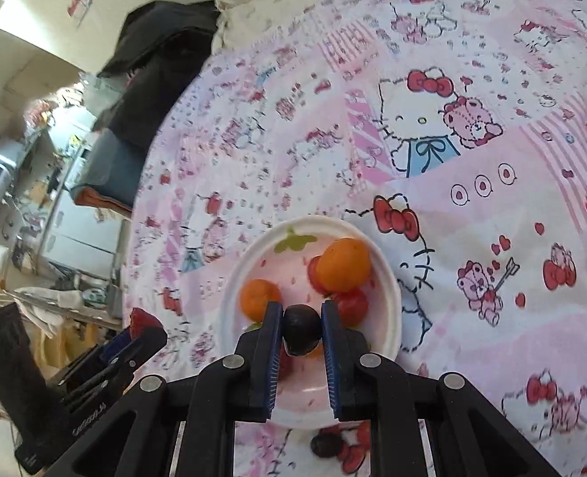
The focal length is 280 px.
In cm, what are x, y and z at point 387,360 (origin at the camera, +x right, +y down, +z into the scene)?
(2.9, 3.7, 7.5)

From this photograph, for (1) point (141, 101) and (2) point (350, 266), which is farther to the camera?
(1) point (141, 101)

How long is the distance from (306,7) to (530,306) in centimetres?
75.1

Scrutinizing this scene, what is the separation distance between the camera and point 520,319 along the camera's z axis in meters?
0.135

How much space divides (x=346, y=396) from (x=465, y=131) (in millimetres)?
227

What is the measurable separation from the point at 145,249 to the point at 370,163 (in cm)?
39.8

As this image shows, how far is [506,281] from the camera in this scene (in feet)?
0.495

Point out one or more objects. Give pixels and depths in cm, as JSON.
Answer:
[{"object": "dark grape", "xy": [301, 329], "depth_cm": 10.8}, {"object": "red tomato", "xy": [351, 306], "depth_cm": 21.1}]

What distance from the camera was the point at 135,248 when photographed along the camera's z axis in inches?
17.67

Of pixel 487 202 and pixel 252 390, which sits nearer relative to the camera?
pixel 252 390

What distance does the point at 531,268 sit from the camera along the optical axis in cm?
13.7

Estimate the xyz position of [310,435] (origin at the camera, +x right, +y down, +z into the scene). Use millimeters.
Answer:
(14, 182, 207)

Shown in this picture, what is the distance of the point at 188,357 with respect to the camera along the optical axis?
0.319 m

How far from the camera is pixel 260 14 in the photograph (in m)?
0.698

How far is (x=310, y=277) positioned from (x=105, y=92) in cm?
114.3

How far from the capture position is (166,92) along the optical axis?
0.719 m

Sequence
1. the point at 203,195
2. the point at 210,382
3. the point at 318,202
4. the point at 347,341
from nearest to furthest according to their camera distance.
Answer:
the point at 210,382
the point at 347,341
the point at 318,202
the point at 203,195

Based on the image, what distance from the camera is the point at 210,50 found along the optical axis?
867 millimetres
